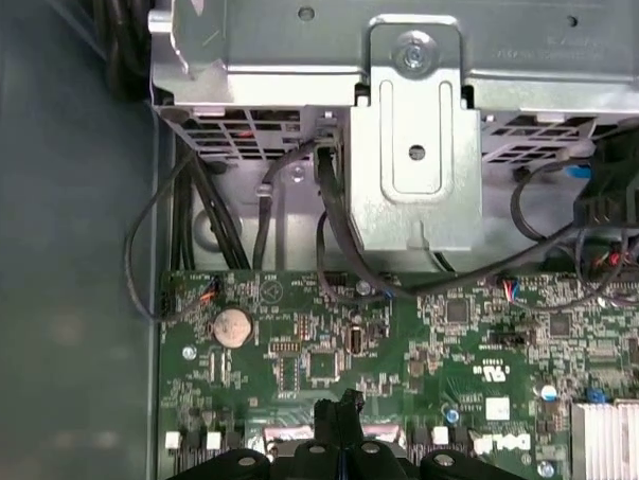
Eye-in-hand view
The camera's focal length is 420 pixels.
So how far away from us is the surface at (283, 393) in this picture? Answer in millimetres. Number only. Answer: 229
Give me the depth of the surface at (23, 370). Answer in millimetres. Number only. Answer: 120
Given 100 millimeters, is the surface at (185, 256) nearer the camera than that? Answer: nope
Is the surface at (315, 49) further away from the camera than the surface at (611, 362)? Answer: nope
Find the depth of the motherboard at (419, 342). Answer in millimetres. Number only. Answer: 233
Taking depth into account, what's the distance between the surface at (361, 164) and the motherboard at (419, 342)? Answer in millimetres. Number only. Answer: 122
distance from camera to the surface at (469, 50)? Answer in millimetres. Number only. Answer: 157
